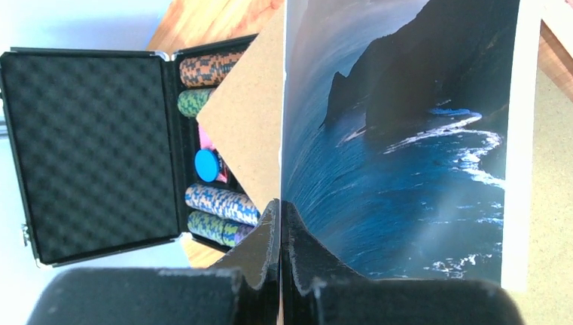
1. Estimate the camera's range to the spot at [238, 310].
Looks like 3.3 cm.
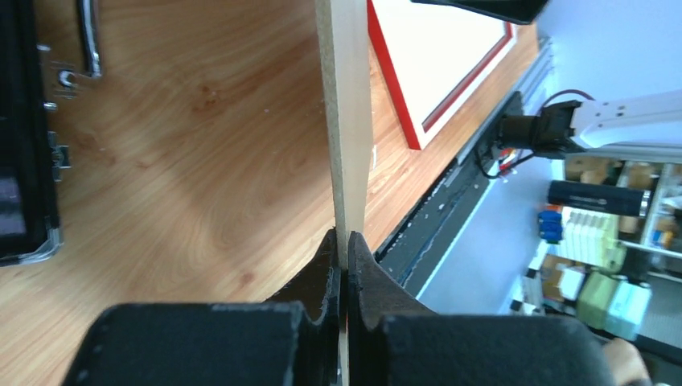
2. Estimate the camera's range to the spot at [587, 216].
Looks like 189.3 cm.
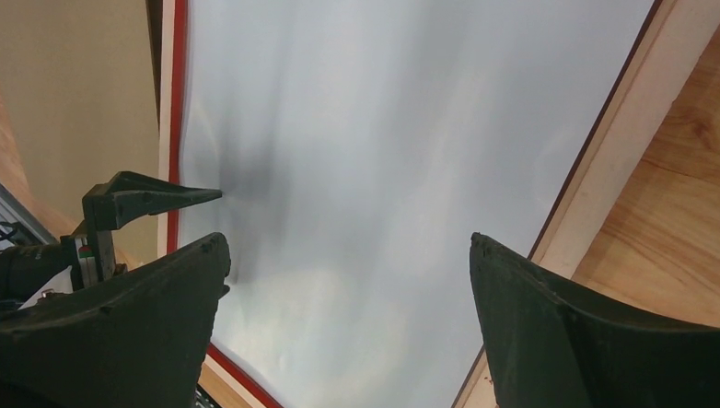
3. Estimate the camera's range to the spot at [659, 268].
Looks like 18.6 cm.
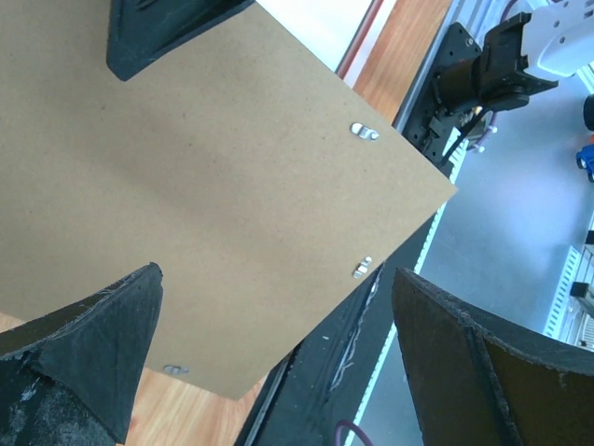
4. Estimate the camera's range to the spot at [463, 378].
Looks like 9.3 cm.
